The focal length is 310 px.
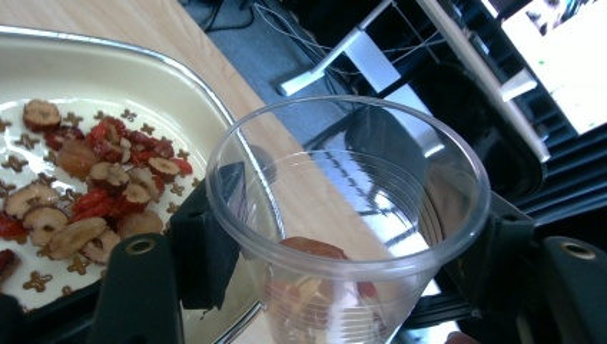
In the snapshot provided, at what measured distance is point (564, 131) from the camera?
4.514ft

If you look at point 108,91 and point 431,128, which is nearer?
point 431,128

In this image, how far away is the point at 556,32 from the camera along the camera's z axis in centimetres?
127.0

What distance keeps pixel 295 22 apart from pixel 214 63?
5.846ft

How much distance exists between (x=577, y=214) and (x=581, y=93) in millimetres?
730

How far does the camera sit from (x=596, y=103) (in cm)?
129.4

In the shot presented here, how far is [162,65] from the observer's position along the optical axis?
15.9 cm

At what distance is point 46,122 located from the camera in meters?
0.126

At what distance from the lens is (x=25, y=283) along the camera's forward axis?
0.106 metres

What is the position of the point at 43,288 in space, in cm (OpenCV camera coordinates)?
(-9.1, 4.1, 10.8)

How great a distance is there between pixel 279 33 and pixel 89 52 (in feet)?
6.050

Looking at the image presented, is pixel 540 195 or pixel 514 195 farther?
pixel 540 195

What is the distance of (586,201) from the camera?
1662mm

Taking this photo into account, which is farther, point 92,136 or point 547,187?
point 547,187

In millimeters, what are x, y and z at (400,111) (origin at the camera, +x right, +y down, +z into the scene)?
(34, -22, 109)

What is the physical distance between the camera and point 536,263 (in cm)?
6.6

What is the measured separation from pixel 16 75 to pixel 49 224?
6.2cm

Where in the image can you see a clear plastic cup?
(350, 215)
